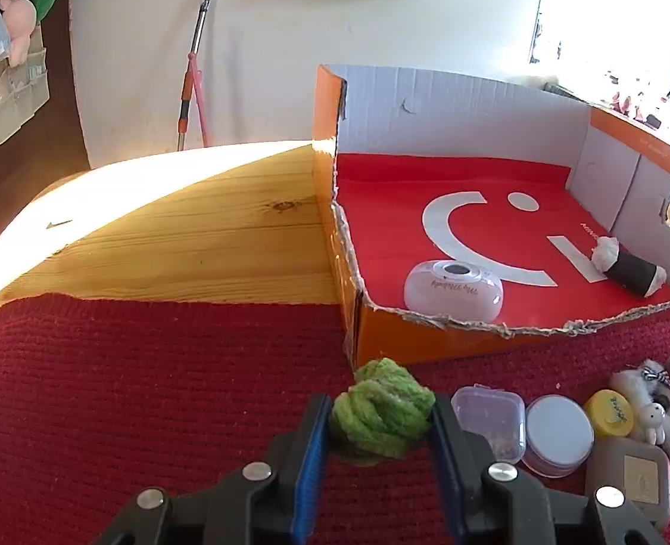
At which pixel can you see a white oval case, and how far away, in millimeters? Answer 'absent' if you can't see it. [452, 290], 160 millimetres
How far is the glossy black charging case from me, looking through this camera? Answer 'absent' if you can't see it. absent
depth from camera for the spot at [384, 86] 266 millimetres
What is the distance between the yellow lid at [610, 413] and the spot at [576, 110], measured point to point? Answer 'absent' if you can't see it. 296 millimetres
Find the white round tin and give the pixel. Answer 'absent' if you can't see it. [557, 434]
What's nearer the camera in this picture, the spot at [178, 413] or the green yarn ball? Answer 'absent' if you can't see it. The green yarn ball
